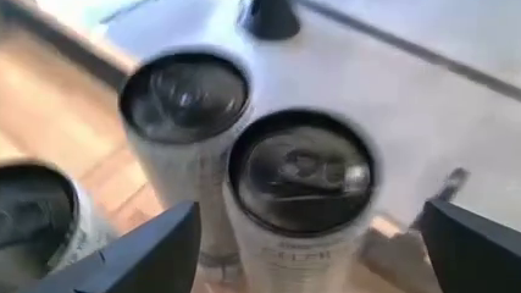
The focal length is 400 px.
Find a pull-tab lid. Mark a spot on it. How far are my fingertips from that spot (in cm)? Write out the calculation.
Where the fingertips would meet: at (318, 217), depth ≈ 10.9 cm
Pull-tab lid: at (183, 97), depth ≈ 16.3 cm
Ahead = object depth - fingertip depth = 16.3 - 10.9 = 5.4 cm
Right of the fingertips ≈ -5.0 cm
Down from the fingertips ≈ -4.0 cm
Straight-line distance = √(ahead² + right² + down²) = √(5.4² + (-5.0)² + (-4.0)²) = 8.4 cm
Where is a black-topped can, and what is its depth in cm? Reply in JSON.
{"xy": [12, 225], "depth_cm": 13.0}
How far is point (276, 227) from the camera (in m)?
0.140
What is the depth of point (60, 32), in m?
0.429
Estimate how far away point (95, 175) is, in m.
0.332
